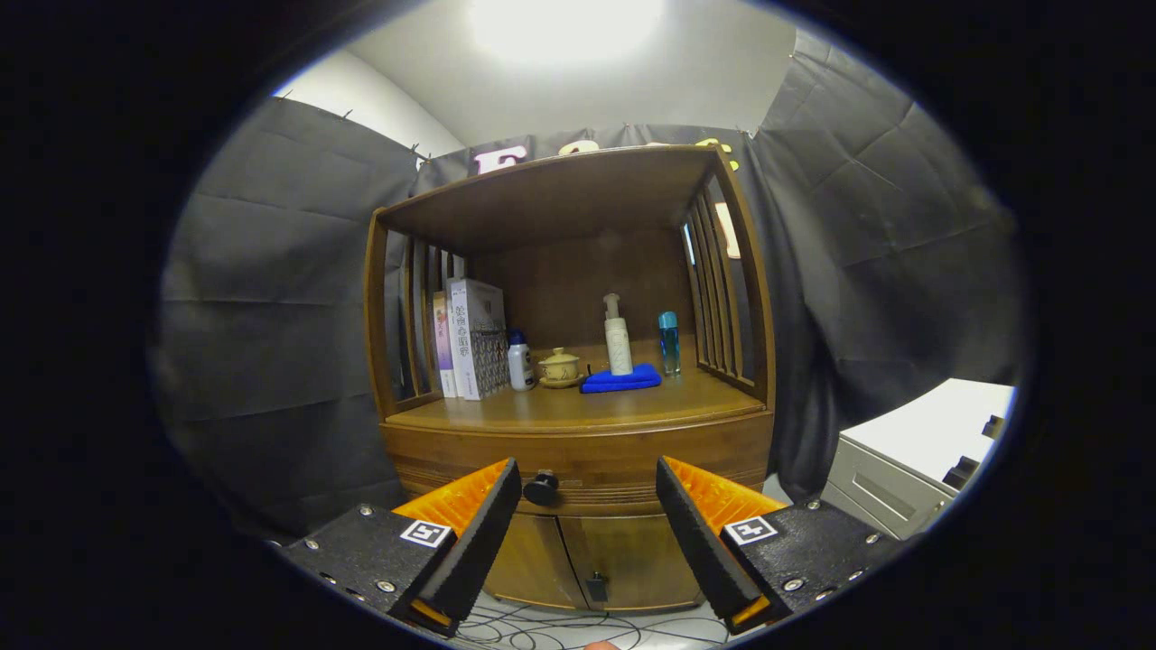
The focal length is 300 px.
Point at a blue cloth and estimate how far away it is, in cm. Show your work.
Location: (603, 382)
Opposite edges: (582, 384), (657, 373)
Apparent size = √((657 - 582)² + (384 - 373)²) = 76 px
True size ≈ 13.1 cm
Depth = focal length · true size / apparent size = 300 · 13.1 / 76 = 51.7 cm
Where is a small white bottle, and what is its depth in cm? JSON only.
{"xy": [616, 323], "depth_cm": 58.2}
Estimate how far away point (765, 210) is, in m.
1.100
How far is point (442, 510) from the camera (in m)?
0.086
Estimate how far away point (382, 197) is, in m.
0.983
